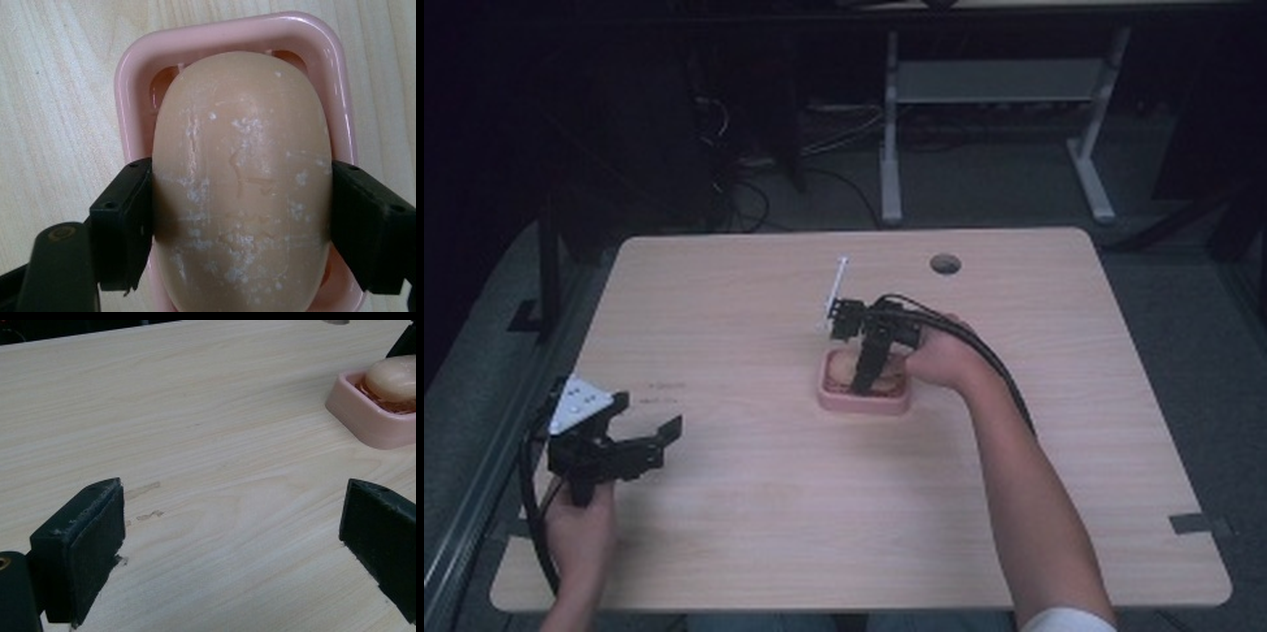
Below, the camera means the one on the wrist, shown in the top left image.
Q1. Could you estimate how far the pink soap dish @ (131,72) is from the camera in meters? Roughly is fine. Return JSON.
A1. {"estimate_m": 0.10}

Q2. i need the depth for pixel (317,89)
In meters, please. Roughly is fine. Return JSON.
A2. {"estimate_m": 0.11}

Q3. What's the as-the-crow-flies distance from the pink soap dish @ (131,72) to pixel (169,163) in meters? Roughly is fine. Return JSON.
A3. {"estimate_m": 0.04}

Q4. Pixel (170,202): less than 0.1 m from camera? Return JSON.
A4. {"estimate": true}

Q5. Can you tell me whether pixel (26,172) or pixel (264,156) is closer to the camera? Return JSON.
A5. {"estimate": "pixel (264,156)"}

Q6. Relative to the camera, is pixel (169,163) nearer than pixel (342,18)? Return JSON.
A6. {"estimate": true}

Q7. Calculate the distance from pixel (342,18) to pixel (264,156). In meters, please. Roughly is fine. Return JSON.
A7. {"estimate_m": 0.10}

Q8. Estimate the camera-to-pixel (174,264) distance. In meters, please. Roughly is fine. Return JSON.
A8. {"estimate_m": 0.08}

